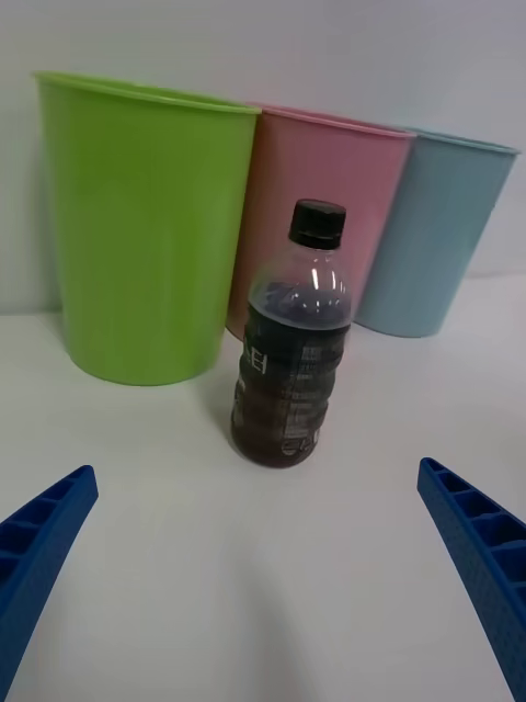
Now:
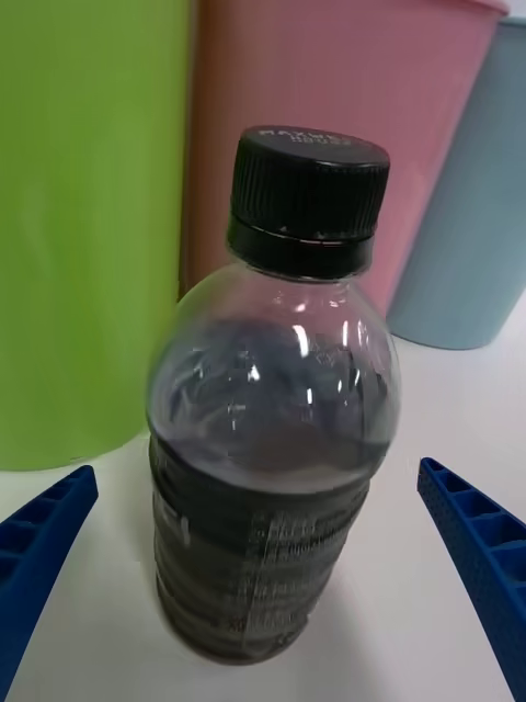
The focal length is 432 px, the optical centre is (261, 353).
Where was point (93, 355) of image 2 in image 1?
[193, 312]
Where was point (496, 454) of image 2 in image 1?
[429, 391]
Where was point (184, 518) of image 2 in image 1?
[265, 355]
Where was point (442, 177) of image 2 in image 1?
[392, 220]
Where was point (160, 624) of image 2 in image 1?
[234, 450]
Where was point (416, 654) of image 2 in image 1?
[372, 468]
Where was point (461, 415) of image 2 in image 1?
[409, 372]
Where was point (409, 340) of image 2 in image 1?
[377, 330]
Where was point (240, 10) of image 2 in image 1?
[278, 136]
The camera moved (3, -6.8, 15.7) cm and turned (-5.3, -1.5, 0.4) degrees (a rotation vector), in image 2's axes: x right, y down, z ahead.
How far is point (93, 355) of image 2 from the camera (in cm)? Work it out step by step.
Match in image 1: (193, 312)
Lens distortion: small
Corrected for the turn = (193, 312) rotated by (5.3, 1.5, -0.4) degrees = (203, 272)
Shift in x = 203 − 93 = 110 px
Pixels from centre = 203 − 261 = -58 px
Depth = (focal length × move right − pixels from centre × move ahead) / shift = (432 × 3 − (-58) × 15.7) / 110 = (1296 − (-910.6)) / 110 = 2206.6 / 110 = 20.1 cm
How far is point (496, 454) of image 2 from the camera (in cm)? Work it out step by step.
Match in image 1: (429, 391)
Lens distortion: small
Corrected for the turn = (429, 391) rotated by (5.3, 1.5, -0.4) degrees = (442, 350)
Shift in y = 350 − 454 = -104 px
Pixels from centre = 350 − 353 = -3 px
Depth = (focal length × move down − pixels from centre × move ahead) / shift = (432 × (-6.8) − (-3) × 15.7) / (-104) = (-2937.6 − (-47.1)) / (-104) = -2890.5 / (-104) = 27.8 cm
